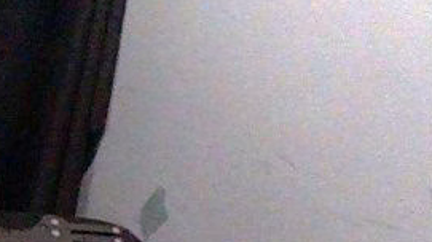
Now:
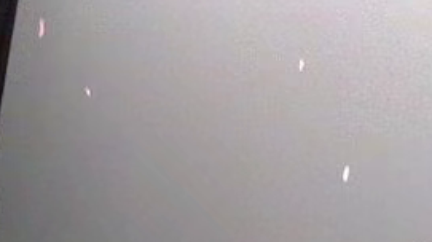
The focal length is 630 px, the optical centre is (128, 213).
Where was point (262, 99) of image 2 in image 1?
out of view
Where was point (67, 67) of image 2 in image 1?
out of view
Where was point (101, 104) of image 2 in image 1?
out of view
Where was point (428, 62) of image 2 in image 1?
out of view
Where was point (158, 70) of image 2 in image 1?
out of view
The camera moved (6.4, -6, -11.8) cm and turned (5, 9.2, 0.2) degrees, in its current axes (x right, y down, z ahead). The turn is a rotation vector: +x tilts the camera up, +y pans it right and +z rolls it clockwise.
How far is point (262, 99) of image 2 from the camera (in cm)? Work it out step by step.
Match in image 1: out of view, so can't triangulate
Estimated depth: about 60.0 cm
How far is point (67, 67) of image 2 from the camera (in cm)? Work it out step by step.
Match in image 1: out of view, so can't triangulate
Estimated depth: about 90.5 cm
